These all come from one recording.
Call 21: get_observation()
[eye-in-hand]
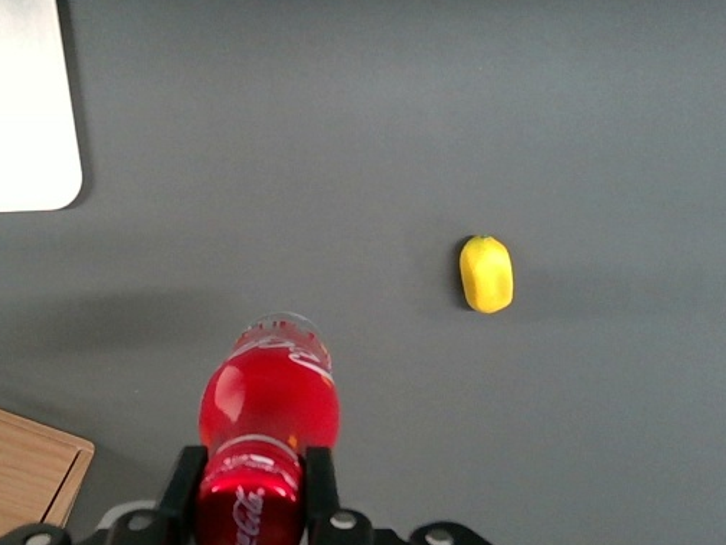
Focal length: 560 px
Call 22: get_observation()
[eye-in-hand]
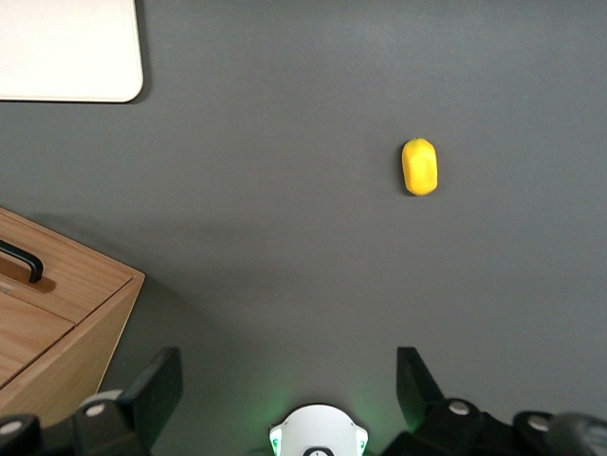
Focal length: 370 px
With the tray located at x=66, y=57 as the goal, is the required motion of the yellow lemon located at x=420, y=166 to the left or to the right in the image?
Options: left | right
left
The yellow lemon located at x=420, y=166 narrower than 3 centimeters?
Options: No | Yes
No
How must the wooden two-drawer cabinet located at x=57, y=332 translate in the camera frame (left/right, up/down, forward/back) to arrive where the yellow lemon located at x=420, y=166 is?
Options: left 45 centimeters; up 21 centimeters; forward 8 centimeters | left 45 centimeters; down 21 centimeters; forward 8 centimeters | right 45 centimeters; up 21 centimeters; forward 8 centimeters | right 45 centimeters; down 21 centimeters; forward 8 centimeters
right 45 centimeters; up 21 centimeters; forward 8 centimeters
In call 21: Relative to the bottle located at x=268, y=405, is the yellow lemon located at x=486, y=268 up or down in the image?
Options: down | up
up
